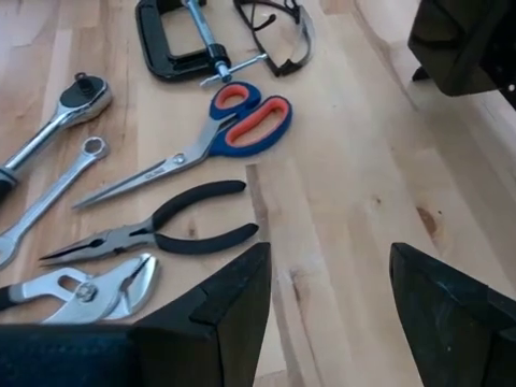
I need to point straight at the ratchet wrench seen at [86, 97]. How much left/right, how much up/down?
Left by 20.5 centimetres / up by 2.8 centimetres

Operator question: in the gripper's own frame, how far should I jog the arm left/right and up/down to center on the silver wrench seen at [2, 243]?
Left by 22.9 centimetres / down by 6.7 centimetres

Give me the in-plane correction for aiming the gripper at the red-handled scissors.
Left by 7.0 centimetres / up by 0.7 centimetres

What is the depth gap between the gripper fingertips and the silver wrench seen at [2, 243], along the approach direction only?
12.8 centimetres

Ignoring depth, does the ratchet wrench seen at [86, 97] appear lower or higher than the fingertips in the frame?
Higher

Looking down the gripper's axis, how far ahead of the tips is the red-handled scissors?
22.8 centimetres

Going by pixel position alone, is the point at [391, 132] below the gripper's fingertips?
No

